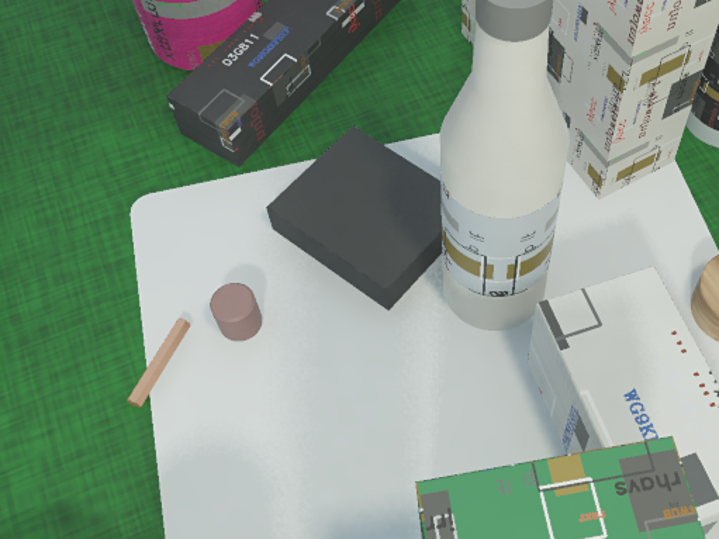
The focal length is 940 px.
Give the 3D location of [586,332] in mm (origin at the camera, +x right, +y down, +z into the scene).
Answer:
(110, 31, 452)

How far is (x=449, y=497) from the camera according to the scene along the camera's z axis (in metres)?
0.311

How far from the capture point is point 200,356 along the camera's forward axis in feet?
1.785

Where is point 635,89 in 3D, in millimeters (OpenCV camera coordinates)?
(147, -96, 494)

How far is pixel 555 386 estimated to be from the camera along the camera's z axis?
1.562 feet

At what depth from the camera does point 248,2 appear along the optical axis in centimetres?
62.7

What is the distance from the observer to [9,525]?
19.85 inches

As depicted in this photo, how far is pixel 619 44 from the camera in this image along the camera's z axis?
472mm

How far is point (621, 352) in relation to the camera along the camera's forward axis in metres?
0.445

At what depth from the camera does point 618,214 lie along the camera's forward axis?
1.866 ft

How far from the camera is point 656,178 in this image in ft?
1.904

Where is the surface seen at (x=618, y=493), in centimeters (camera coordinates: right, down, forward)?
(8.6, 7.4, 30.7)
